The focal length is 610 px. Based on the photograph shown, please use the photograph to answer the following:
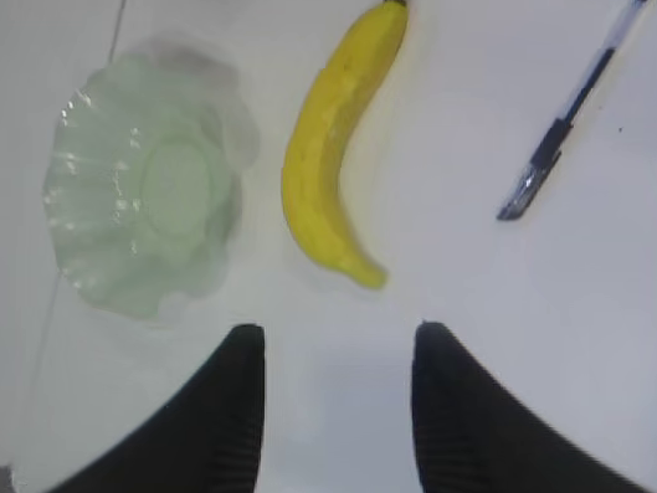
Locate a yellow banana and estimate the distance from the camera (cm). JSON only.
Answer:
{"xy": [332, 140], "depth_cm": 41.2}

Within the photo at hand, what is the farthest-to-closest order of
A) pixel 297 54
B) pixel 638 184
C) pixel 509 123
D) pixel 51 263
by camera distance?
pixel 51 263 > pixel 297 54 > pixel 509 123 > pixel 638 184

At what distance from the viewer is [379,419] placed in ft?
1.430

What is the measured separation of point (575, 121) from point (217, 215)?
287 millimetres

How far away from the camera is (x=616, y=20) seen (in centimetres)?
33.5

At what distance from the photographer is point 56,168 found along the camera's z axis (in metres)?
0.559

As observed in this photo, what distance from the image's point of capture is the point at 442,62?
394 millimetres

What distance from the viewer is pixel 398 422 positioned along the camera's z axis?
42.8 cm

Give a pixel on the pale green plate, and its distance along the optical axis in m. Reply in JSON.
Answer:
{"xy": [71, 178], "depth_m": 0.562}

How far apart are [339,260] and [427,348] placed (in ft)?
1.014

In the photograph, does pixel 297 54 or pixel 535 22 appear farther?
pixel 297 54

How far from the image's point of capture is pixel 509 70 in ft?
1.211

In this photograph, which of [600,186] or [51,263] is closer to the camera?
[600,186]

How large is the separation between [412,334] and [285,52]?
0.235 metres

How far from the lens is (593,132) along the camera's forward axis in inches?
13.60

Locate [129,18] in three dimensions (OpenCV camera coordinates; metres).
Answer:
(-0.189, -0.218, 0.572)

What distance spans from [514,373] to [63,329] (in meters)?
0.478

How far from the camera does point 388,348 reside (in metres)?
0.429

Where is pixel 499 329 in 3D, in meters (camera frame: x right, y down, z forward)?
(0.106, 0.051, 0.383)
